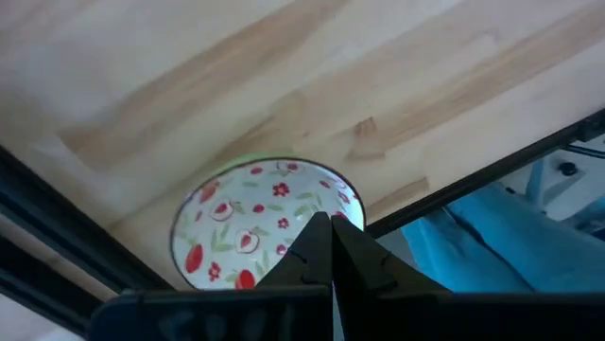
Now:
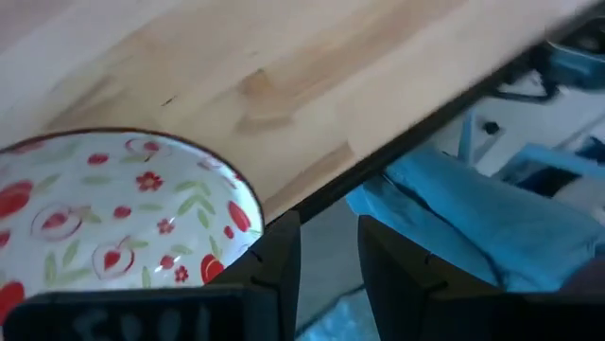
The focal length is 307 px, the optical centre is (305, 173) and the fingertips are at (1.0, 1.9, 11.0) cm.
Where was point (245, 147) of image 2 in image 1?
[348, 172]
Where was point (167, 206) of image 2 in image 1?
[287, 208]
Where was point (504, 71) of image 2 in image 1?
[575, 129]
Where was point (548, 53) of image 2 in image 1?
out of view
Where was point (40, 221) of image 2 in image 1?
[215, 207]
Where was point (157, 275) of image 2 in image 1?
[273, 258]
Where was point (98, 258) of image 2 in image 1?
[238, 238]
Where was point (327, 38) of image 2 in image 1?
[423, 97]
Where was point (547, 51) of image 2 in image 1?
out of view
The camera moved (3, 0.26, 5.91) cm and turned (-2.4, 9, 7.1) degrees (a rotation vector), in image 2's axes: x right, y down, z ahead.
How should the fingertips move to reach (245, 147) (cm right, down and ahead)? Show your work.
Same point in image 1: (348, 172)
Lens distortion: small
With the camera's turn undone = (348, 172) rotated by (2.4, -9, -7.1) degrees = (298, 157)
Disparity in x = 298 - 245 = 53 px
Pixels from centre = 298 - 305 = -7 px
Depth = (focal length * move right - pixels from centre * move ahead) / disparity = (307 * 3 - (-7) * 5.91) / 53 = (921 - (-41.37)) / 53 = 962.37 / 53 = 18.2 cm
Right of the camera = (x - centre x) * depth / focal length = (245 - 305) * 18.2 / 307 = -3.6 cm
Down from the camera = (y - centre y) * depth / focal length = (147 - 173) * 18.2 / 307 = -1.5 cm
From the fingertips = (right, down, depth) - fingertips = (-3.6, -1.5, 18.2) - (1.0, 1.9, 11.0) = (-4.6, -3.4, 7.2) cm
Would closing now pinch that exact spot? no
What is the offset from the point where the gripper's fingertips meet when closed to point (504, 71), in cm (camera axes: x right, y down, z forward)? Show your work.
Same point in image 1: (575, 129)
Lens distortion: small
With the camera's turn undone = (575, 129) rotated by (2.4, -9, -7.1) degrees = (494, 94)
Disparity in y = 94 - 71 = 23 px
Pixels from centre = 94 - 173 = -79 px
Depth = (focal length * move down - pixels from centre * move ahead) / disparity = (307 * 0.26 - (-79) * 5.91) / 23 = (79.82 - (-466.89)) / 23 = 546.71 / 23 = 23.8 cm
Right of the camera ≈ 15.6 cm
Down from the camera ≈ -8.0 cm
From the fingertips = (right, down, depth) - fingertips = (15.6, -8.0, 23.8) - (1.0, 1.9, 11.0) = (14.6, -9.9, 12.8) cm
Would closing now pinch that exact spot? no
